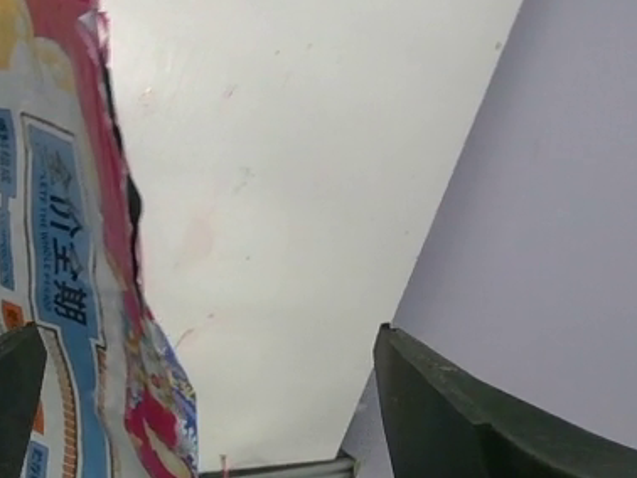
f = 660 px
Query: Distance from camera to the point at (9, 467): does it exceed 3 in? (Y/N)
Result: Y
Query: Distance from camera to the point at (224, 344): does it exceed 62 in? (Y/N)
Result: N
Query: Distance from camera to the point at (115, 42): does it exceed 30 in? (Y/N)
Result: N
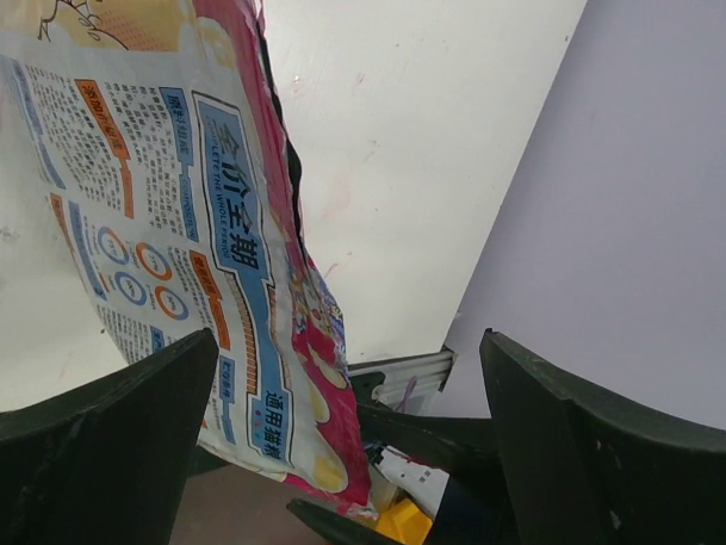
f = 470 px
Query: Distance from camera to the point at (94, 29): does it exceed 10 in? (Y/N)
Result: N
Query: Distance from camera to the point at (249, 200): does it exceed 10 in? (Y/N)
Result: N
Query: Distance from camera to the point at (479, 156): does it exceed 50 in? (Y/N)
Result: N
